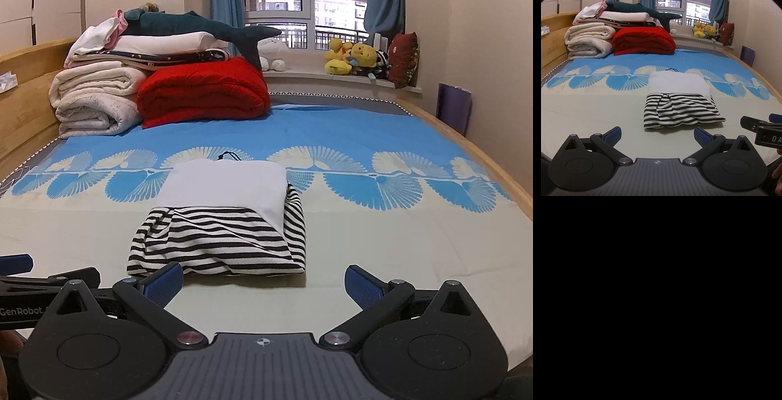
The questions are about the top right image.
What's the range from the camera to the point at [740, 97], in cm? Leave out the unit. 50.1
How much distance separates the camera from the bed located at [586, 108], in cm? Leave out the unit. 39.2
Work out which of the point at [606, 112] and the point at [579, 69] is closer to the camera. point at [606, 112]
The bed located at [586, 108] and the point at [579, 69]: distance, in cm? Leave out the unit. 52.7
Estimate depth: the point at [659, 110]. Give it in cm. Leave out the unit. 33.3
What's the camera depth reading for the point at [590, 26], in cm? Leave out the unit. 75.5
